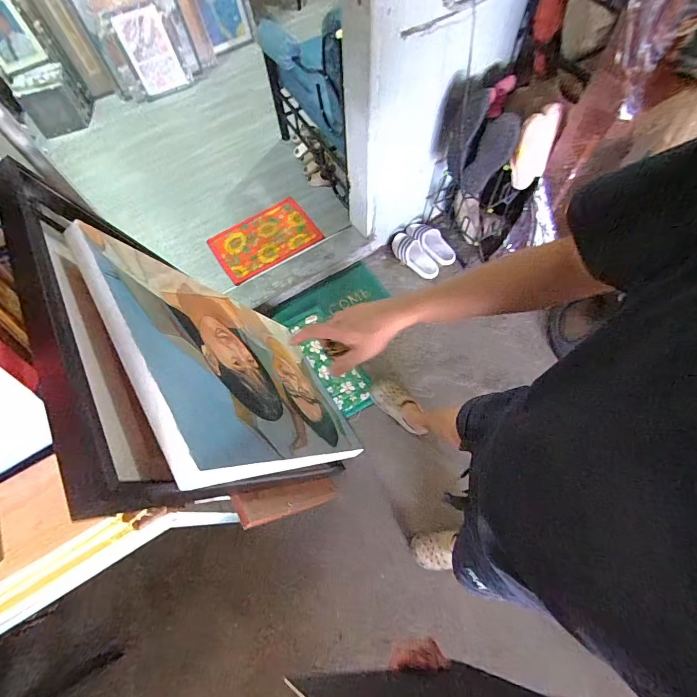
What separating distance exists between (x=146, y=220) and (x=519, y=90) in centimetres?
173.0

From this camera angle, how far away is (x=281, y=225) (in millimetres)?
1873

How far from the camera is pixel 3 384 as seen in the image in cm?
57.2

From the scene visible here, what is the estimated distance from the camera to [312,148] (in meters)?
1.937

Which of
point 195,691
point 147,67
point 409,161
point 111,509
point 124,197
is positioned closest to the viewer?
point 111,509

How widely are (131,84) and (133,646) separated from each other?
2741 millimetres

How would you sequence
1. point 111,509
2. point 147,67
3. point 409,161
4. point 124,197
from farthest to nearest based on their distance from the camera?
point 147,67 → point 124,197 → point 409,161 → point 111,509

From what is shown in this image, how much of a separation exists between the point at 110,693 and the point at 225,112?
2700 mm

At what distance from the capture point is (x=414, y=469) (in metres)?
1.382

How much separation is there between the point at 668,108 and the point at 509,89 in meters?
0.471

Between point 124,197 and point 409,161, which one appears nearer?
point 409,161

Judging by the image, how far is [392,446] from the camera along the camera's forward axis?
1.415 m

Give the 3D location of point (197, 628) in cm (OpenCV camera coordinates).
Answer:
(-49.1, 91.0, 121.7)

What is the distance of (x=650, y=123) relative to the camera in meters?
1.105

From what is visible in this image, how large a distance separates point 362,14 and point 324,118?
61.7 centimetres

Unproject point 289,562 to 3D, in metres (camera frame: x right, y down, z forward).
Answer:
(-0.204, 0.742, 1.299)

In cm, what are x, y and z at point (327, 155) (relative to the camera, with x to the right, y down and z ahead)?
(-10.8, -97.9, 190.2)

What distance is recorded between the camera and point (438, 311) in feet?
1.586

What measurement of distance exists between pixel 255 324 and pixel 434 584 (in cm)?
107.7

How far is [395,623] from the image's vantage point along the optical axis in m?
1.243

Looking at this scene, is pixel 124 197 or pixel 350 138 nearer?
pixel 350 138

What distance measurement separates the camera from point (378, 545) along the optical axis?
131.4 centimetres

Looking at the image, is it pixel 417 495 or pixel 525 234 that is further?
pixel 525 234
